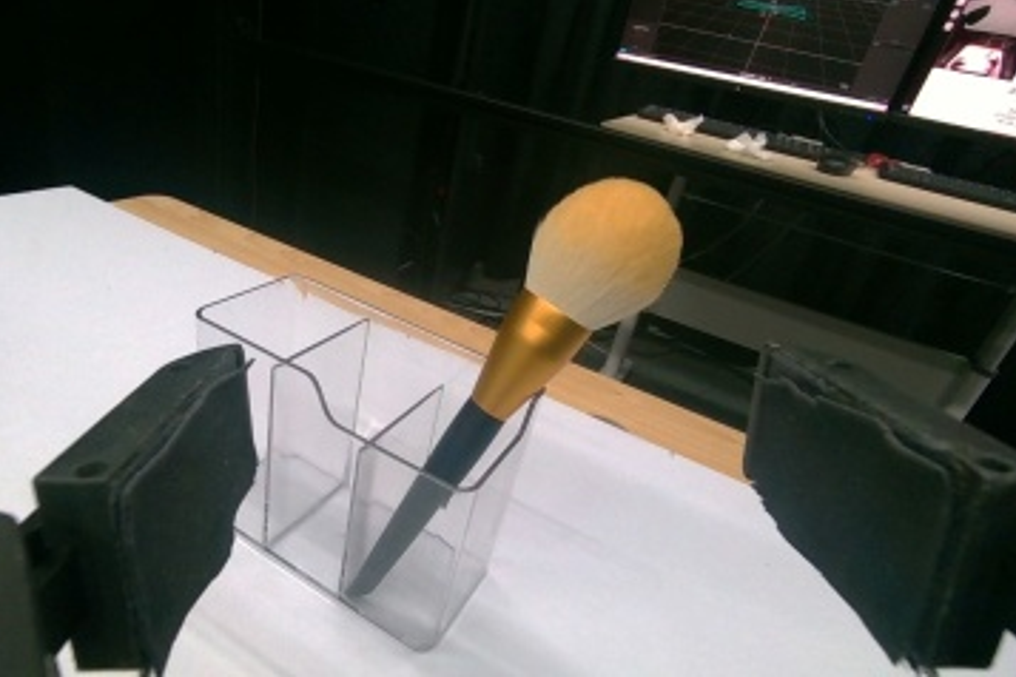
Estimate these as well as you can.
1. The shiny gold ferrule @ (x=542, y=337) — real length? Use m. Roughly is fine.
0.04
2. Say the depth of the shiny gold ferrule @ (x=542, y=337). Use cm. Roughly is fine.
22
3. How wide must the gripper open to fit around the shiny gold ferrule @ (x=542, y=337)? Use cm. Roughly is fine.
2
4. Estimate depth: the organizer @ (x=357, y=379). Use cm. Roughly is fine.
28
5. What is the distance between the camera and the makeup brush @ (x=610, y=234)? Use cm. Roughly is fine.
20
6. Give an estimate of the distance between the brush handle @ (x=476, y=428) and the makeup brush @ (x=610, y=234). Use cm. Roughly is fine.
8
